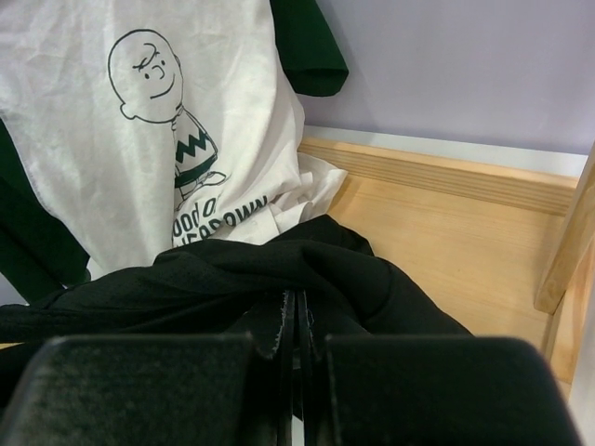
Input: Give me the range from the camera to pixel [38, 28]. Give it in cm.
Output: 31.8
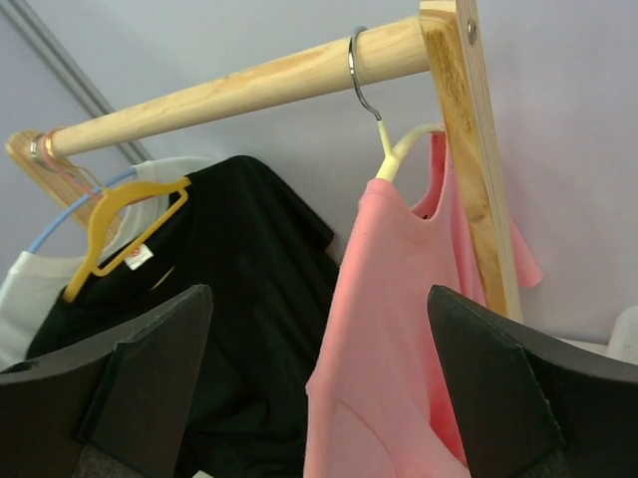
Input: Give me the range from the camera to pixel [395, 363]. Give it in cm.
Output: 23.9
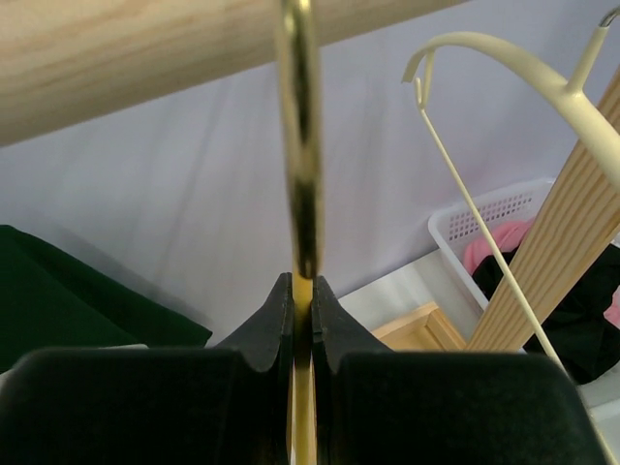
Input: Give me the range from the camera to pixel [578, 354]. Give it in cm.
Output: 48.3
